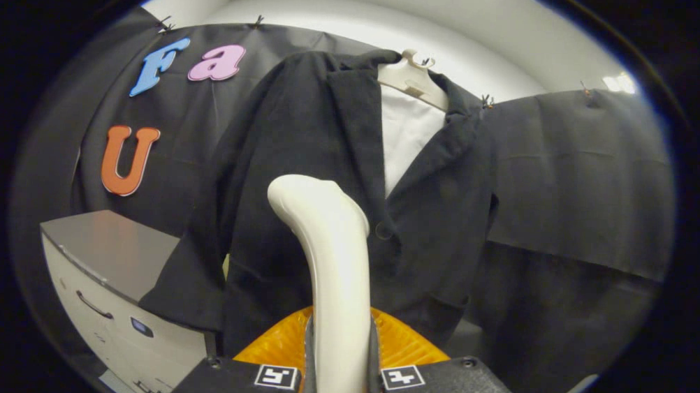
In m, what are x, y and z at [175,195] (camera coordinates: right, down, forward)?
(-0.593, -0.021, 0.597)

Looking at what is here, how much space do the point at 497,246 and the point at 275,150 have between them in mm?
864

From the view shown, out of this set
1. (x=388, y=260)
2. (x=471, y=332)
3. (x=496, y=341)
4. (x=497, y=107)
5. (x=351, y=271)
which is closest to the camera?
(x=351, y=271)

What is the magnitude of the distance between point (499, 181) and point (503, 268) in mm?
383

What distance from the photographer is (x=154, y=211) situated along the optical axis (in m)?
0.569

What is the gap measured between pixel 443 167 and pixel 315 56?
0.856 feet

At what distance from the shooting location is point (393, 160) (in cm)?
25.7

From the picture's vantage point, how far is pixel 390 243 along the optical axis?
0.221m

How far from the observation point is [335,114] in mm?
250

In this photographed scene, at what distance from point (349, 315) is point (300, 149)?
0.193 metres

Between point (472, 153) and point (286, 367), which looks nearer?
point (286, 367)

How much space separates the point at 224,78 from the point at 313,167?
736 mm

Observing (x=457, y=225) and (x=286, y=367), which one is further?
(x=457, y=225)

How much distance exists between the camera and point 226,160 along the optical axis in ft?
0.826

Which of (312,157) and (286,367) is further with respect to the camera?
(312,157)

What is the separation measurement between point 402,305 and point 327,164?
0.661 feet

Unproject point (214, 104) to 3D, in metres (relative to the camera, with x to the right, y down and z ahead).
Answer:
(-0.465, -0.386, 0.617)

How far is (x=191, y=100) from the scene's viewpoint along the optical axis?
1.920 feet

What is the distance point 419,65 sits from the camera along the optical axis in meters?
0.308

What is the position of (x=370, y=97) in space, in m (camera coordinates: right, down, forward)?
(0.026, -0.144, 0.256)

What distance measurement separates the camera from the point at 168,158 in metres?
0.582

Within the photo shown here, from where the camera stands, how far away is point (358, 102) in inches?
9.87

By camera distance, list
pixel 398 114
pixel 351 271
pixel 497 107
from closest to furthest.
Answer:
pixel 351 271
pixel 398 114
pixel 497 107
